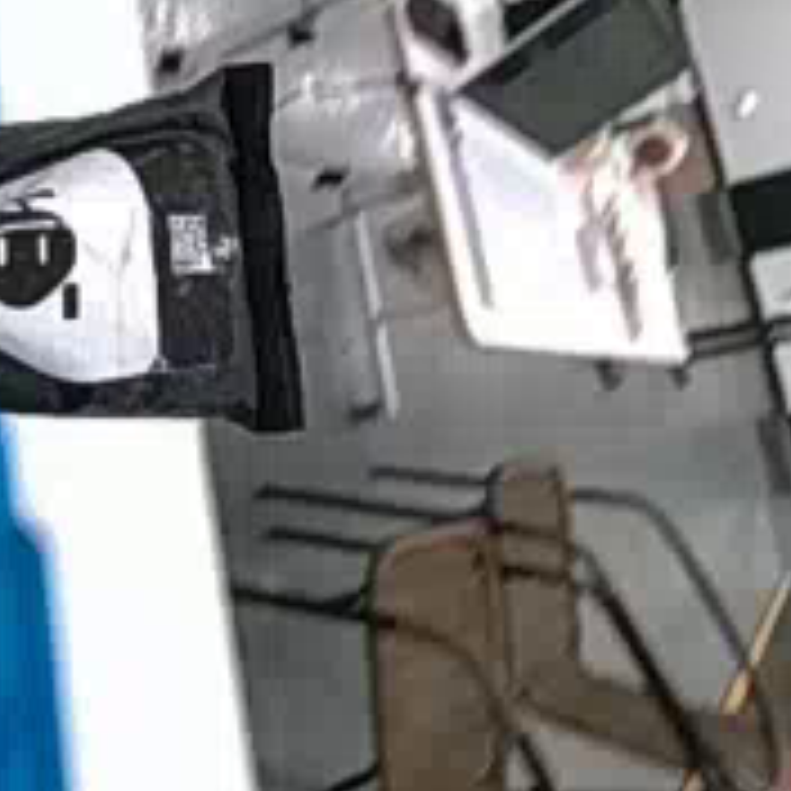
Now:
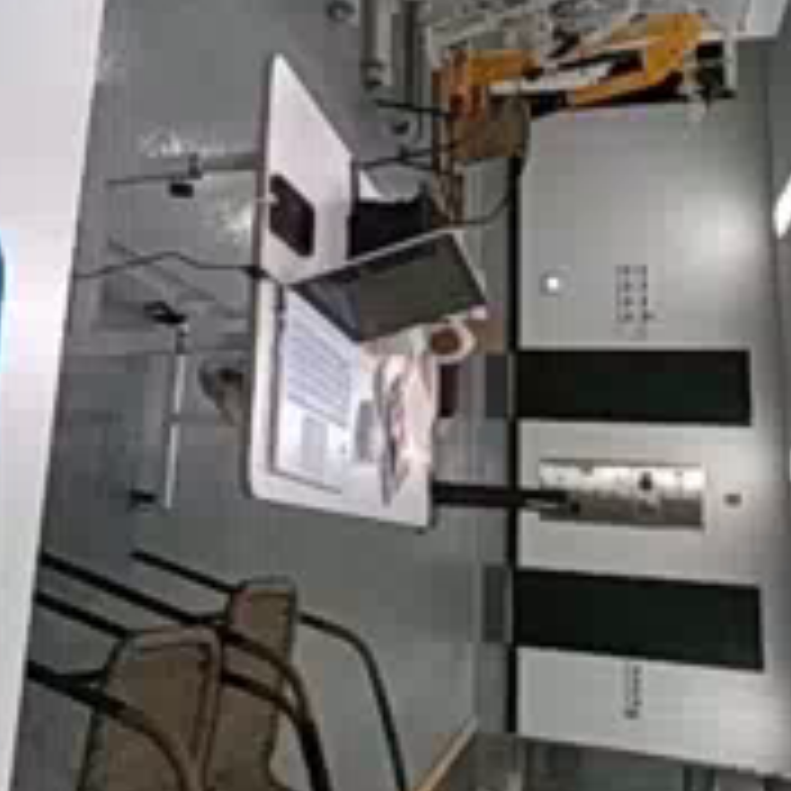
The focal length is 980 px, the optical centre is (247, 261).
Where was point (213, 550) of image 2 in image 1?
[454, 447]
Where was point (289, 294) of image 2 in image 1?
[455, 104]
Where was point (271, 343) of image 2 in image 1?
[451, 163]
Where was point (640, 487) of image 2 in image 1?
out of view
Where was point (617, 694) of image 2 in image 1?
out of view
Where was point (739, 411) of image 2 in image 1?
out of view
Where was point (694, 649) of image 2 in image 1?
out of view
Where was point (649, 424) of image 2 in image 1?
out of view
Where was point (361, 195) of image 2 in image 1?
out of view
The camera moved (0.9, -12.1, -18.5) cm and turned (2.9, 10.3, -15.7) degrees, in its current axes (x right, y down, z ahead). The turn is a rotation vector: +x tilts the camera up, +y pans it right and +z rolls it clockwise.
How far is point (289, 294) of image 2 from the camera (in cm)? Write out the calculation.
Same point in image 1: (455, 104)
Lens distortion: small
Without the rotation = (455, 104) rotated by (-2.9, -10.3, 15.7) degrees = (304, 194)
Parallax in y = 194 - 294 = -100 px
Pixels from centre = 194 - 261 = -67 px
Depth = (focal length * move down - pixels from centre * move ahead) / parallax = (980 * (-12.1) - (-67) * (-18.5)) / (-100) = (-11858 - 1239.5) / (-100) = -13097.5 / (-100) = 131.0 cm
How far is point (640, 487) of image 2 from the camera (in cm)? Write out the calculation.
Same point in image 1: out of view, so can't triangulate
Depth ~ 741.5 cm
